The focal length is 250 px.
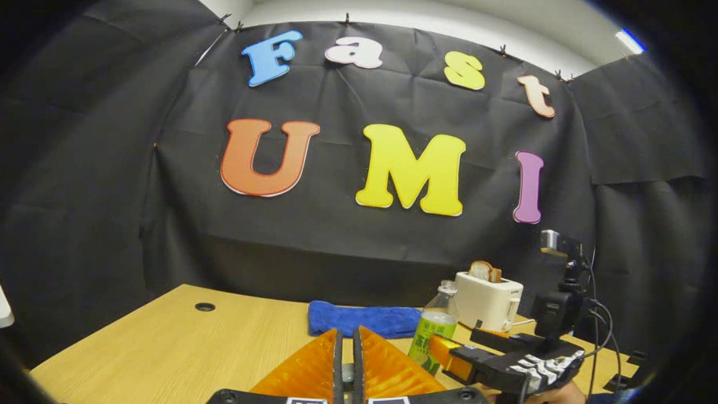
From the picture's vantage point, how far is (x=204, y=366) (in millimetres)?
249

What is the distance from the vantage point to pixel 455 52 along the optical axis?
898 mm

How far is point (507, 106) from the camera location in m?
0.848

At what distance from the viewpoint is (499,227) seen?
725mm

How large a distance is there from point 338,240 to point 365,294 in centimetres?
19.5

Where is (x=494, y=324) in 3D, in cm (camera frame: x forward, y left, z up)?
(46.8, -33.5, -32.0)

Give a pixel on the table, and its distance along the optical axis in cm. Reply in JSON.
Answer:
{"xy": [174, 358], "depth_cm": 23.9}

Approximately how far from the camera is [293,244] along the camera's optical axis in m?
0.670

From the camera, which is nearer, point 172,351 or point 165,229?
point 172,351

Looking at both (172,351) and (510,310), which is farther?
(510,310)

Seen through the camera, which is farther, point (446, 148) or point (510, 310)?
point (446, 148)

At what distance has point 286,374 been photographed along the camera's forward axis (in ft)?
0.258

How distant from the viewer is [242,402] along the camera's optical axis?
0.049m

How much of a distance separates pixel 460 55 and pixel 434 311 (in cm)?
117.5

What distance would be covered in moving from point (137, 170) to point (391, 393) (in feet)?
3.024

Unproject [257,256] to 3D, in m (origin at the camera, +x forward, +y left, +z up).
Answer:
(0.656, 0.290, -0.173)

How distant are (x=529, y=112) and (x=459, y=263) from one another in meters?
0.837

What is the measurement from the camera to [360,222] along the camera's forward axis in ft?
2.309
